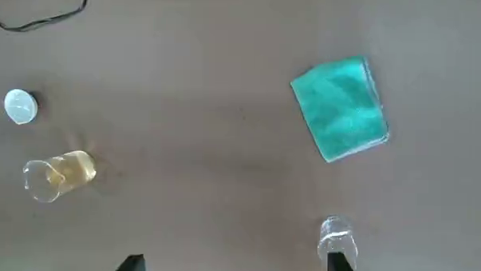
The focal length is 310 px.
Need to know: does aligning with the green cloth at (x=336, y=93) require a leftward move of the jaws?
no
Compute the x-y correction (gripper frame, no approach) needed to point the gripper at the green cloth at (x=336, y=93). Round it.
0.13 meters right; 0.10 meters up
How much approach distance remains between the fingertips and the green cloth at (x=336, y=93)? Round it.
0.33 meters
